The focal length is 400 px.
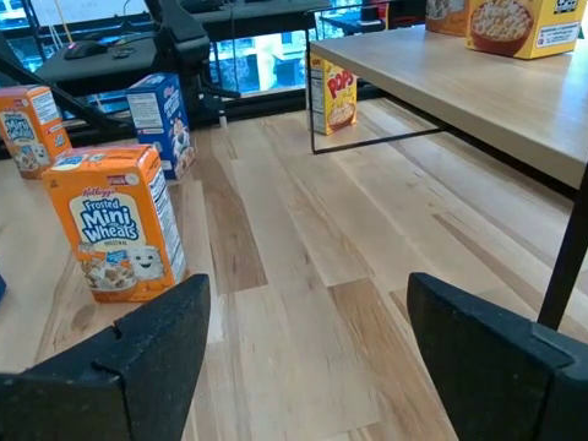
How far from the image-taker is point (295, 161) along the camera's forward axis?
1.803ft

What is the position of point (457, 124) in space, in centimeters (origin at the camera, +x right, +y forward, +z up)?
(9.5, 23.5, 5.6)

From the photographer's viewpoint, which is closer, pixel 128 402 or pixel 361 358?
pixel 128 402

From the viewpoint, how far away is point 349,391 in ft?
0.813

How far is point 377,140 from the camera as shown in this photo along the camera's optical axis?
0.586 meters

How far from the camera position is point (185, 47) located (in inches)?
24.00

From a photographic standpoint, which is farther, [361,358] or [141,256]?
[141,256]

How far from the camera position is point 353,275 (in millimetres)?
339

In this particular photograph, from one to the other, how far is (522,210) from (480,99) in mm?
210

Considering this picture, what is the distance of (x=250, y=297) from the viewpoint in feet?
1.068

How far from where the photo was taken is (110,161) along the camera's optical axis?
0.270m

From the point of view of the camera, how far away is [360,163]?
1.725 ft

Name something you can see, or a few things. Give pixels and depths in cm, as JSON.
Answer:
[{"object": "orange-red box", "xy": [121, 221], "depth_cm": 28.7}]

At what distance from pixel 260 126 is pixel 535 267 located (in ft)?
1.564

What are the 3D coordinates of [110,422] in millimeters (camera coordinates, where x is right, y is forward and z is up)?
(-27, 56, -29)

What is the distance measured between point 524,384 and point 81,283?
37.2cm

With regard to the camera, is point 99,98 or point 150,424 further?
point 99,98

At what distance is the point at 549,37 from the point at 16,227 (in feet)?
1.825
